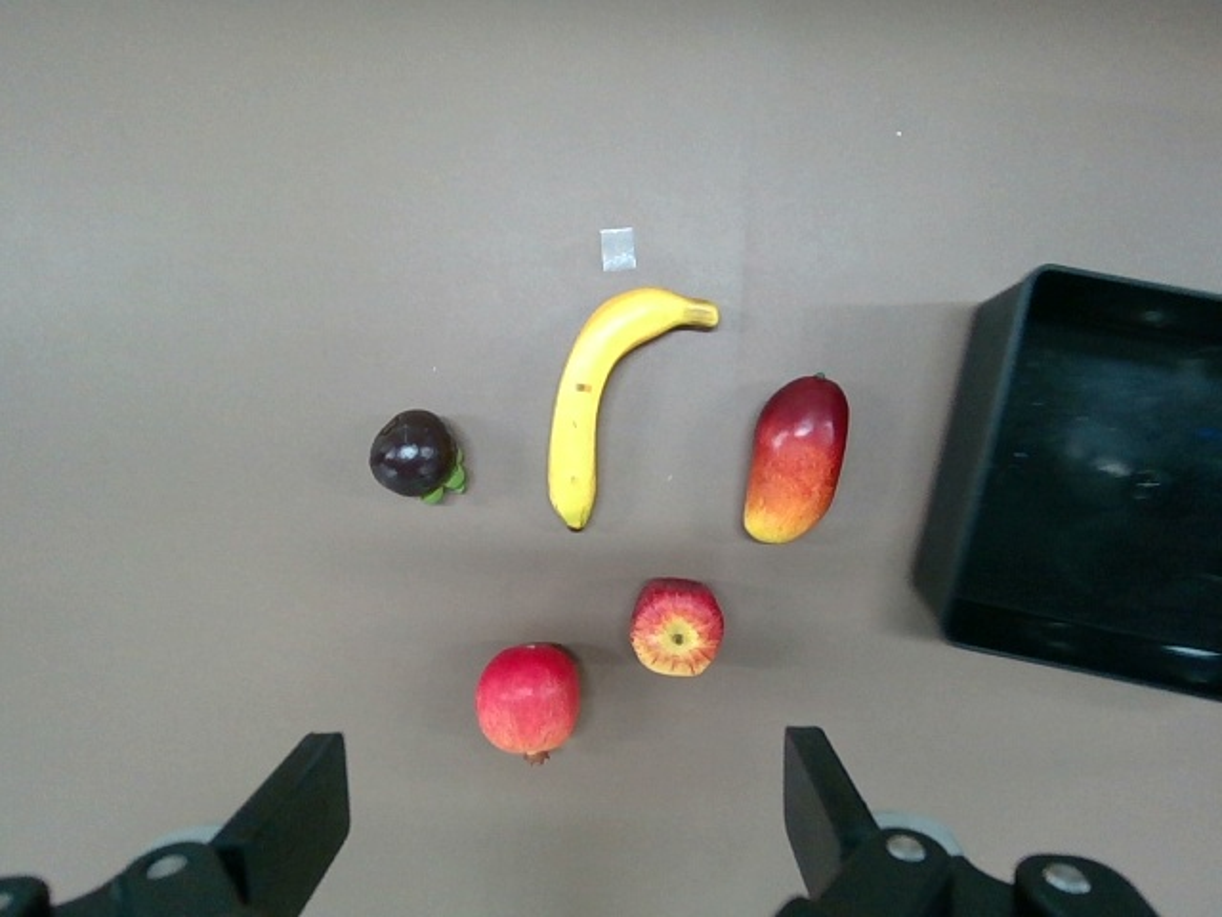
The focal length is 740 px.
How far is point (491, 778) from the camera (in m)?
0.59
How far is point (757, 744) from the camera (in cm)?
57.9
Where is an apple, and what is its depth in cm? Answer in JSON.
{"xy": [674, 625], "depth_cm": 50.7}
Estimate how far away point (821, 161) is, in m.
0.52
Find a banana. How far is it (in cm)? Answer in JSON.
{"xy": [583, 392], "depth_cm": 51.5}
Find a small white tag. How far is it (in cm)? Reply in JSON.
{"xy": [615, 249], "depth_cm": 53.8}
